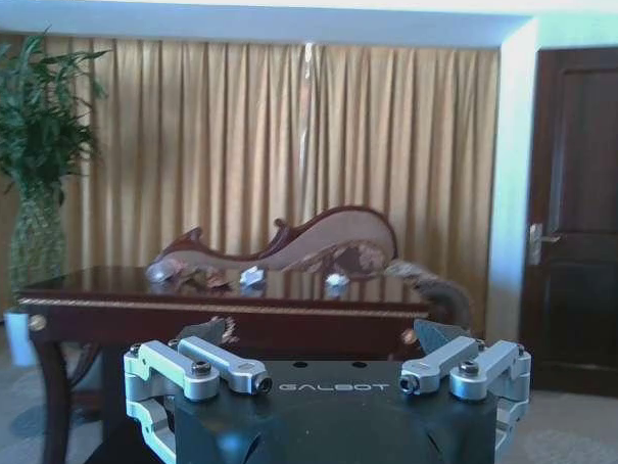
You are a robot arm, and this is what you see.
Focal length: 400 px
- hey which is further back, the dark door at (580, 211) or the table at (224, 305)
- the dark door
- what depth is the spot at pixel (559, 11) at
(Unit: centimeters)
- 244.5cm
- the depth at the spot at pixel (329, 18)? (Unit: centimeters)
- 256.3cm
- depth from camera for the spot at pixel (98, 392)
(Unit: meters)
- 1.860m
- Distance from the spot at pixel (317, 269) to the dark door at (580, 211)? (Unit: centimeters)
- 157.5cm
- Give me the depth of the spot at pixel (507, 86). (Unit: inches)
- 109.2in
